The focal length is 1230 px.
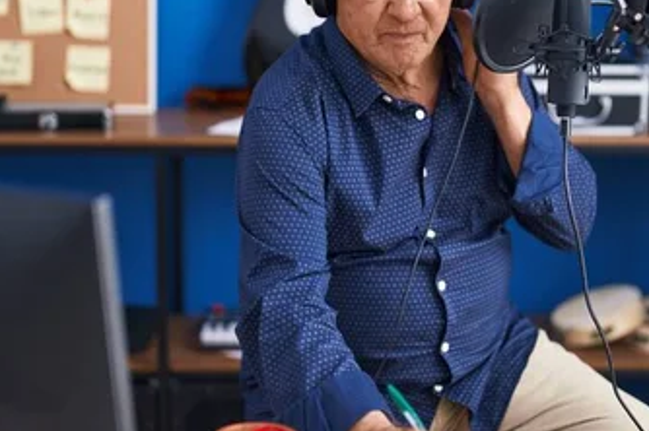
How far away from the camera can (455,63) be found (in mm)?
1825

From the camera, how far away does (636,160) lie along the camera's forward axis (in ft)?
9.68

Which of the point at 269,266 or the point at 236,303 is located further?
the point at 236,303

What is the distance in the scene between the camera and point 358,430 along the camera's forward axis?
1300mm

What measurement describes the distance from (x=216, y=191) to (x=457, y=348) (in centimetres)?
128

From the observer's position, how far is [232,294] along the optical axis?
3.01 m

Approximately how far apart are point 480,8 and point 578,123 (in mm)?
1276

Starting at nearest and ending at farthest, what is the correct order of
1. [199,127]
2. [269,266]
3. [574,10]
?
[574,10] → [269,266] → [199,127]

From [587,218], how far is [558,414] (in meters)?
0.30

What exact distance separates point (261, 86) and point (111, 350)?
0.94 meters

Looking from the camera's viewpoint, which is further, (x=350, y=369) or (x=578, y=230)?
(x=578, y=230)

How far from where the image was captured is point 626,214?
2.97m

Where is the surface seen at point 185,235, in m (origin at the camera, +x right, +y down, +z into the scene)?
(-0.33, 0.05, 2.98)

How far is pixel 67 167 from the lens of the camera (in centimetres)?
298

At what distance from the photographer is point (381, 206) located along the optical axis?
5.73 ft

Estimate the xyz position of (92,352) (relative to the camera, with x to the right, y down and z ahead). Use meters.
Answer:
(-0.16, 0.09, 0.86)

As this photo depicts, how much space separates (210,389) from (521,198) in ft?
3.63

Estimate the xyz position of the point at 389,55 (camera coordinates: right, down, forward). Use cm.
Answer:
(9, -23, 175)

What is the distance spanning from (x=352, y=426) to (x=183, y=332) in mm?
1550

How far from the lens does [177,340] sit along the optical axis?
2.77 metres

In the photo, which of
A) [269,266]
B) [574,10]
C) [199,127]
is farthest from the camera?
[199,127]

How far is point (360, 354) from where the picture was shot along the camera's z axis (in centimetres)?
177

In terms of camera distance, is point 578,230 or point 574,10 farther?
point 578,230
